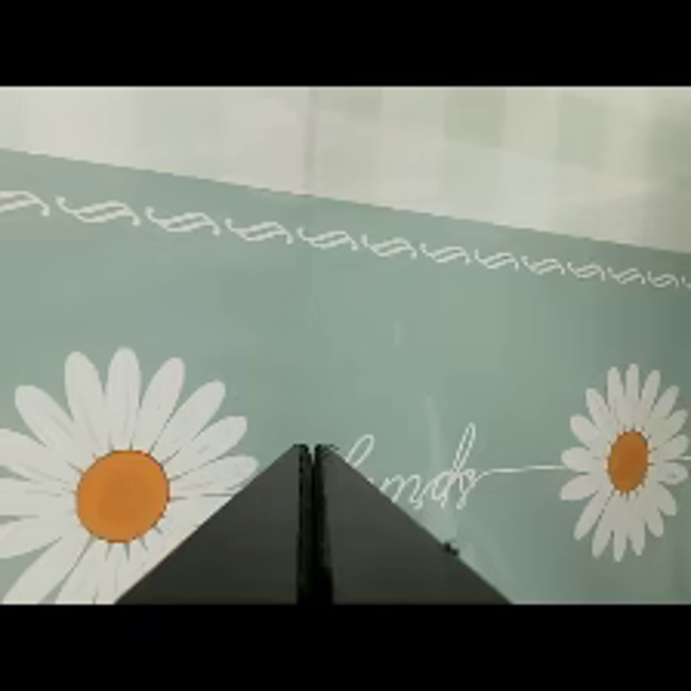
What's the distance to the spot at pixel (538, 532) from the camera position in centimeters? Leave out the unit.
42.0
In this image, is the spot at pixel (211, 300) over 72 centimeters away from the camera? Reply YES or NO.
NO
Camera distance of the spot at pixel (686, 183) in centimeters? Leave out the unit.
45.9
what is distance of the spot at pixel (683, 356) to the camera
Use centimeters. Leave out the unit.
47.3
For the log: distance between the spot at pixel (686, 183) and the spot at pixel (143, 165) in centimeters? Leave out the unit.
34.1
